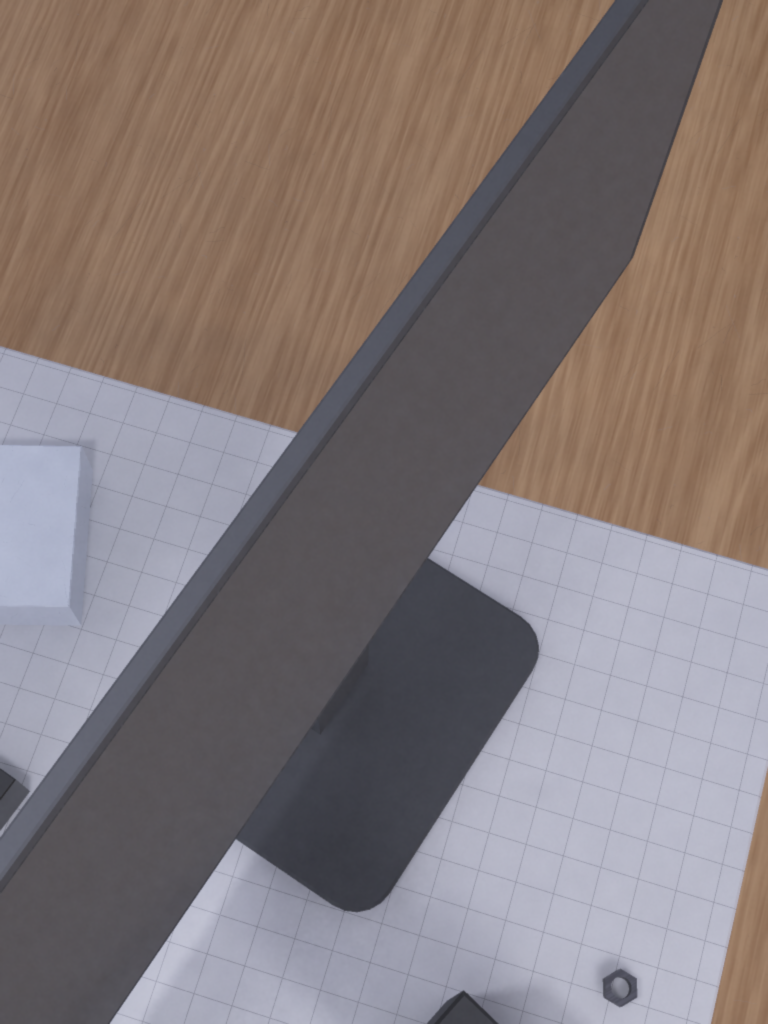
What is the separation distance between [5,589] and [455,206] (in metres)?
1.017

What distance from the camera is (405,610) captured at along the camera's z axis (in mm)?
1017

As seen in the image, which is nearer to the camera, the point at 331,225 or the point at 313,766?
the point at 313,766

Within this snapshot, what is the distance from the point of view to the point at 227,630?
545mm

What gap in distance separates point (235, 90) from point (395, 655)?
1.094m

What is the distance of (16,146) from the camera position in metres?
1.867

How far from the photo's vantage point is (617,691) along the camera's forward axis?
1.012 metres

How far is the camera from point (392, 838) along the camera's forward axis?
3.177 feet

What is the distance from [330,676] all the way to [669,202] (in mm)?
1194

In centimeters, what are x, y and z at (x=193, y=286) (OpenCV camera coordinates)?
(-22.1, -26.2, 181.0)

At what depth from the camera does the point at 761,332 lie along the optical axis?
5.919ft

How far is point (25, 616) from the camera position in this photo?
999 mm

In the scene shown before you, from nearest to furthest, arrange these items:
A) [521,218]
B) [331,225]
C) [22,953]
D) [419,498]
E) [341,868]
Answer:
[22,953] < [521,218] < [419,498] < [341,868] < [331,225]

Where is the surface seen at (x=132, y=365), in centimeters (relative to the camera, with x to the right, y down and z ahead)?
(-28.6, -16.7, 177.5)

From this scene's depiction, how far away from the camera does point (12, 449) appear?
1.011 m

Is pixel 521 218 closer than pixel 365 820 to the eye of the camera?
Yes

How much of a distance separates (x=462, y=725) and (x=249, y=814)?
7.87 inches

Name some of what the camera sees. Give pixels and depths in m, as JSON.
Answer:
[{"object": "monitor", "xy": [347, 571], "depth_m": 0.690}]
